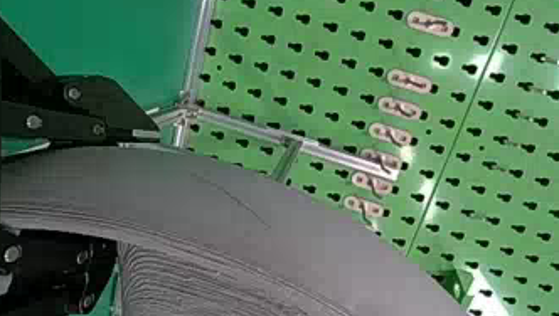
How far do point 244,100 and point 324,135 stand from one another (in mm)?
161

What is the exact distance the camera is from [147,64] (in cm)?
53.5

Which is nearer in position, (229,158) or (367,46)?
(367,46)

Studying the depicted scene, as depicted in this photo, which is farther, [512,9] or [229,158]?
[229,158]

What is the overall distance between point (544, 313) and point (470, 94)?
18.60 inches

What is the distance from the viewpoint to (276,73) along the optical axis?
0.654 m

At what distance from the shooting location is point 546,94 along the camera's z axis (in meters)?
0.583

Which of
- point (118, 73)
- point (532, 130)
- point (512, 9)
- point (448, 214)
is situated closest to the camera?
point (118, 73)

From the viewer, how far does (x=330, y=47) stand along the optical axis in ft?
2.050

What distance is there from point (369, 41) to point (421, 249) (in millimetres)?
414

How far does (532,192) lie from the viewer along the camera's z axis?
2.076 ft

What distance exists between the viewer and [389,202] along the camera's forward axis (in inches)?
27.02

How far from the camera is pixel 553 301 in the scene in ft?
2.244

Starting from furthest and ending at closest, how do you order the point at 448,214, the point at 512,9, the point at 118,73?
the point at 448,214 > the point at 512,9 > the point at 118,73

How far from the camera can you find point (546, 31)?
21.88 inches

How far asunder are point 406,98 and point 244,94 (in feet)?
0.961

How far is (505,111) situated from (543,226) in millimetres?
234

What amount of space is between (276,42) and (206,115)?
185 mm

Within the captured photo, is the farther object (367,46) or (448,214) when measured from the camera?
(448,214)

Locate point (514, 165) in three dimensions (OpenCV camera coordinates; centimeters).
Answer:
(42.4, 1.4, 62.6)

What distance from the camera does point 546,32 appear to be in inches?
21.91

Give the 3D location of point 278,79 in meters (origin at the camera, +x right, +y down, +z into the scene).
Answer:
(0.000, -0.142, 0.657)

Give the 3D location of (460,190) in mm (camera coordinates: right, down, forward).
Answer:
(337, 61, 656)
